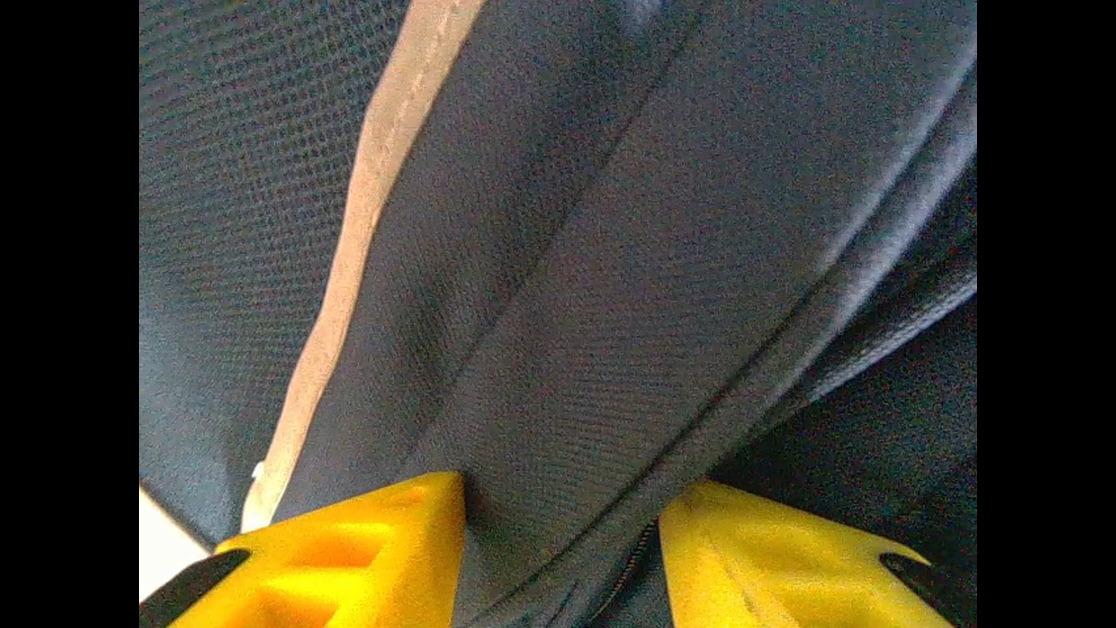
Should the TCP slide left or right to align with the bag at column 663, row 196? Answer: Right!
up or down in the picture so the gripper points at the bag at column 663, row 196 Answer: Move the hand up.
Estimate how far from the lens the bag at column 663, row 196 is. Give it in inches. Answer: Roughly 2.7 inches.
